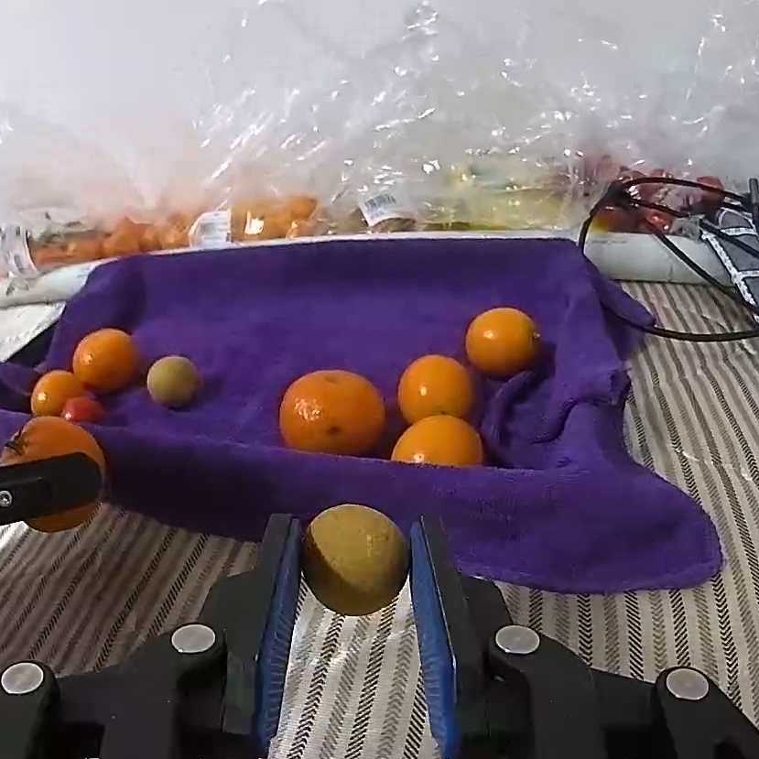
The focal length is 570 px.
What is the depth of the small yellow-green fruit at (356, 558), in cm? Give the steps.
True span ≈ 2.4 cm
Edge pixels: (356, 504), (356, 616)
Span in the image = 616 - 504 = 112 px
Distance from the camera = focal length × true span / span in the image = 570 × 2.4 / 112 = 12.2 cm
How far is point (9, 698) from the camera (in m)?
0.059
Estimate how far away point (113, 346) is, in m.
0.306
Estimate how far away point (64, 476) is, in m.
0.170
